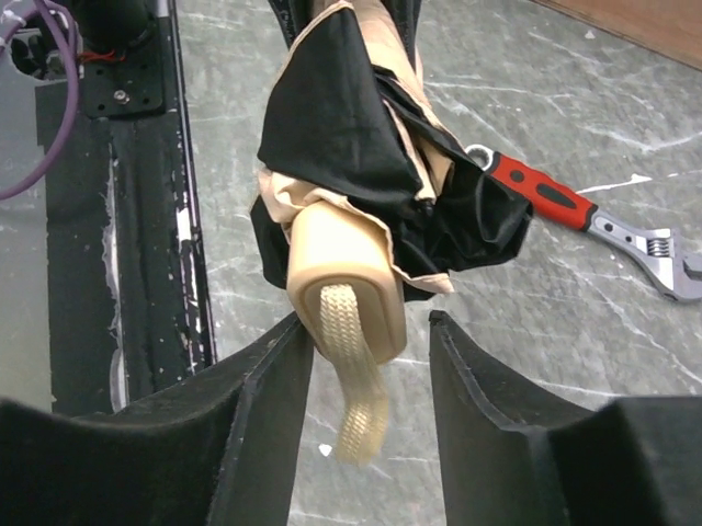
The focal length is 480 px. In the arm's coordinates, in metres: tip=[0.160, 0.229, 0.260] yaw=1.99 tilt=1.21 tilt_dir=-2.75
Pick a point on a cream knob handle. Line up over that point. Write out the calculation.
Cream knob handle: pixel (346, 267)
Where the gripper would land: (369, 320)
Error right in the picture ≈ -0.006 m
Error up in the picture ≈ 0.003 m
Picture right, in the arm's axes = (cos(yaw), sin(yaw)) = (cos(1.99), sin(1.99)) = (-0.407, 0.913)
Picture up, in the arm's axes = (-sin(yaw), cos(yaw)) = (-0.913, -0.407)
Move = error right × picture right + error up × picture up = -0.006 × (-0.407, 0.913) + 0.003 × (-0.913, -0.407) = (0.000, -0.007) m
Goal = tip + move = (0.160, 0.229) + (0.000, -0.007) = (0.160, 0.222) m
Length of the move = √(0.000² + (-0.007)²) = 0.007 m
Lined up to begin with (within 0.02 m)? 0.007 < 0.02, so yes
